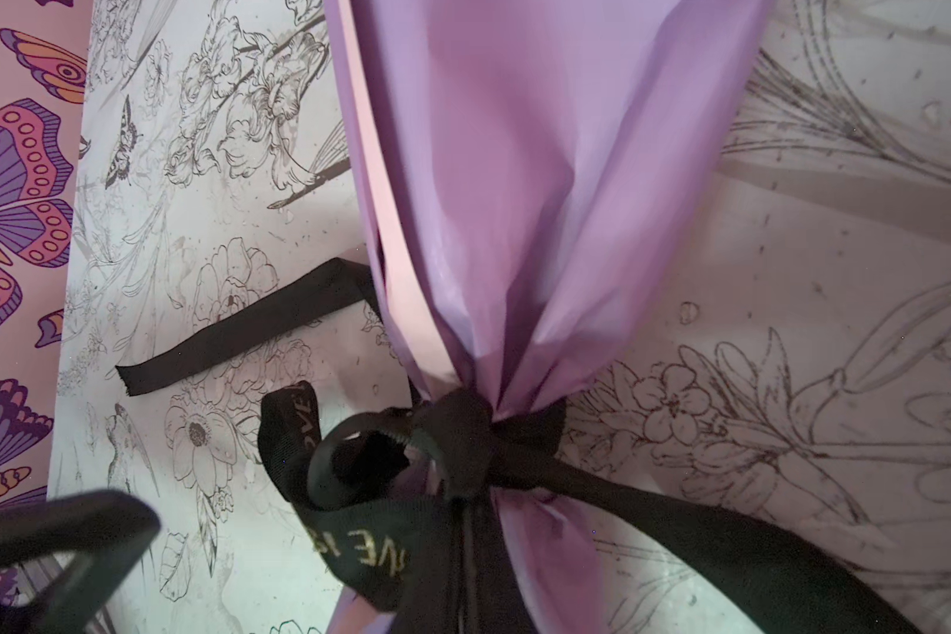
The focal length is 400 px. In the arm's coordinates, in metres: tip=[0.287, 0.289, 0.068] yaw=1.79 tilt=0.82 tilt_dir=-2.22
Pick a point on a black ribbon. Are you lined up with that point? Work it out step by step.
Black ribbon: at (416, 551)
Where the gripper would land, going straight down: (546, 440)
Gap right in the picture ~ 0.008 m, ignoring height (the point only appears left of the landing spot because of the viewpoint)
Gap up in the picture ~ 0.001 m
Picture right, in the arm's axes = (cos(yaw), sin(yaw)) = (cos(1.79), sin(1.79)) = (-0.217, 0.976)
Picture up, in the arm's axes = (-sin(yaw), cos(yaw)) = (-0.976, -0.217)
Move = gap right * picture right + gap up * picture up = 0.008 * (-0.217, 0.976) + 0.001 * (-0.976, -0.217) = (-0.003, 0.008) m
New position = tip + move = (0.287, 0.289) + (-0.003, 0.008) = (0.284, 0.297) m
Length of the move = sqrt((-0.003)**2 + 0.008**2) = 0.009 m
Lined up (within 0.02 m)? 0.009 < 0.02, so yes
